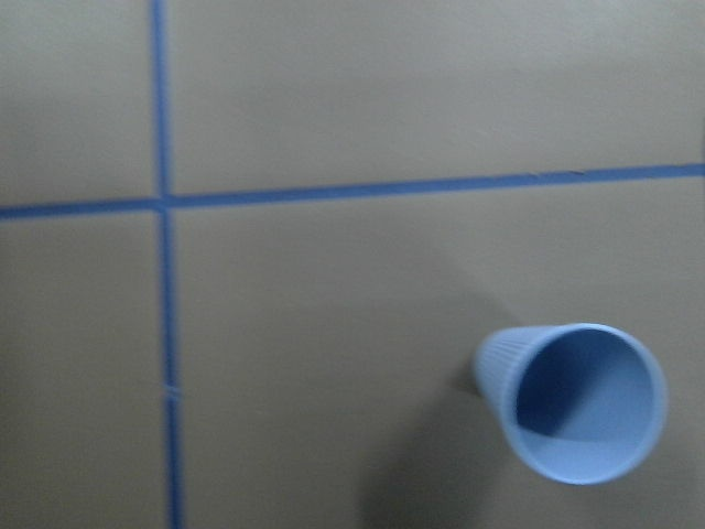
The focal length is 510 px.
How far does the spot at (308, 377) sit from the spot at (502, 508)?
A: 32 cm
B: 17 cm
B
What is the distance between the camera and the spot at (71, 62)?
A: 75 cm
B: 51 cm
C: 108 cm
D: 35 cm
D
If I'm looking through this camera, how far away is the spot at (246, 82)?
A: 36 cm
B: 123 cm
C: 67 cm
A
Could you tell me how far apart the spot at (246, 82) and the spot at (71, 62) really are?
A: 19 cm
B: 12 cm
B
For this image, determine the depth of the spot at (308, 377).
A: 8 cm
B: 17 cm
C: 36 cm
D: 4 cm
C
How much distance lies between the spot at (250, 464) and the spot at (230, 268), point to point?
A: 28 cm
B: 14 cm
B
Estimate depth: the spot at (141, 487).
A: 19 cm
B: 35 cm
B
